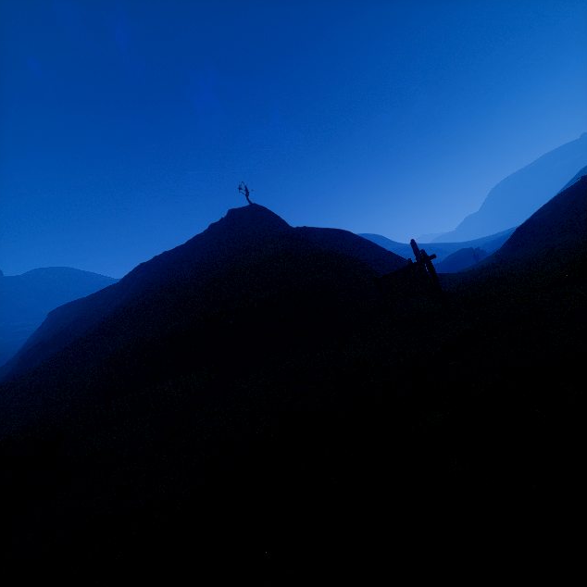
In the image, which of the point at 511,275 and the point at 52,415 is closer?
the point at 511,275

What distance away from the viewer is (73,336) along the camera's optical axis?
122 feet

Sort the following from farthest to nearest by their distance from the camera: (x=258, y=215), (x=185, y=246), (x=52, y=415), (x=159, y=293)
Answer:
(x=185, y=246) > (x=258, y=215) > (x=159, y=293) > (x=52, y=415)

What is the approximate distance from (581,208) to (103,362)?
41.7 m

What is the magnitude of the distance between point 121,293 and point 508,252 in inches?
2270

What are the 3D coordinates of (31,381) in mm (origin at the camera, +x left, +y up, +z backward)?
(20623, -6931, -23310)

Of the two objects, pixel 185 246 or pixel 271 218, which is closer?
pixel 271 218

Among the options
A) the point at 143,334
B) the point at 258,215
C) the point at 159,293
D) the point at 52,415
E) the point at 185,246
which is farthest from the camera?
the point at 185,246

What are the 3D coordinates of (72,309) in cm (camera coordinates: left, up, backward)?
(4476, -324, -6008)

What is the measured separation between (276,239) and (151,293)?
15.3m

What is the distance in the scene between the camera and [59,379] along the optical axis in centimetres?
2212

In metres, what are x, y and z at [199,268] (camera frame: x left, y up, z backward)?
(9.98, 2.63, -31.46)

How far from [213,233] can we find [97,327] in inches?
775

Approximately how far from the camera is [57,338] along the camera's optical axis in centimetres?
4203

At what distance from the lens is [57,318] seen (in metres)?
60.1

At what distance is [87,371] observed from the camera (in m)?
20.2

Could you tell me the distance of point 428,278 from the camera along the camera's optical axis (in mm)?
11029

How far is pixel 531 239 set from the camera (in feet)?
110

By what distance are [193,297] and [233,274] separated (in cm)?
389

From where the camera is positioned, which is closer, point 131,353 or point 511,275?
point 511,275

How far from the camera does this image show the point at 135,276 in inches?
2003

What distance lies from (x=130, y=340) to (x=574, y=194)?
5056cm

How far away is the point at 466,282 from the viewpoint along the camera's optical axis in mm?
21715
